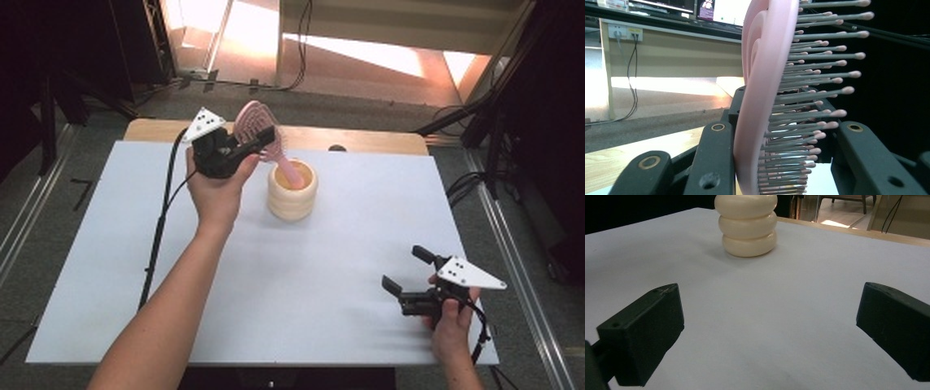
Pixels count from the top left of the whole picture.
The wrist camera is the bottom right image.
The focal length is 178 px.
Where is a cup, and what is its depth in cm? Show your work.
Location: (748, 223)
Edge pixels: (719, 226), (775, 226)
Apparent size = 775 - 719 = 56 px
True size: about 9.2 cm
Distance = focal length * true size / apparent size = 178 * 9.2 / 56 = 29.2 cm
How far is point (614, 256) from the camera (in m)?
0.355
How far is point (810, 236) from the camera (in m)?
0.378
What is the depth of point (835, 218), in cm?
272.2
